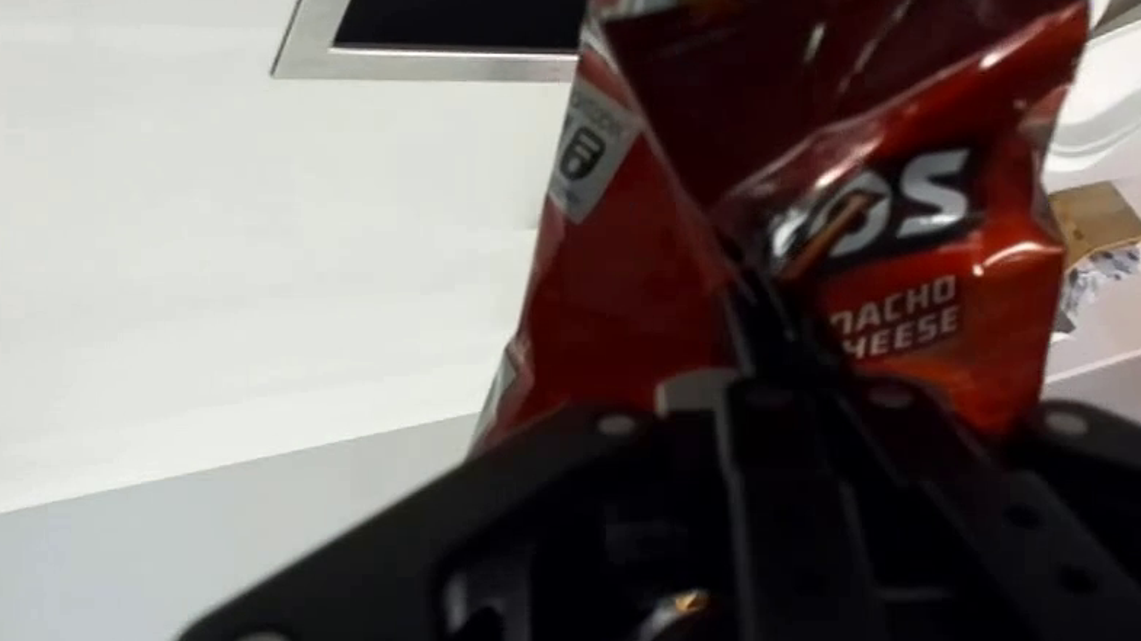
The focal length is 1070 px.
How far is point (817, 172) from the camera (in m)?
0.147
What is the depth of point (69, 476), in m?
0.605
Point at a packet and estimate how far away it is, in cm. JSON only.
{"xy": [648, 279], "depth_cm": 15.6}
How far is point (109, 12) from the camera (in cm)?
33.8
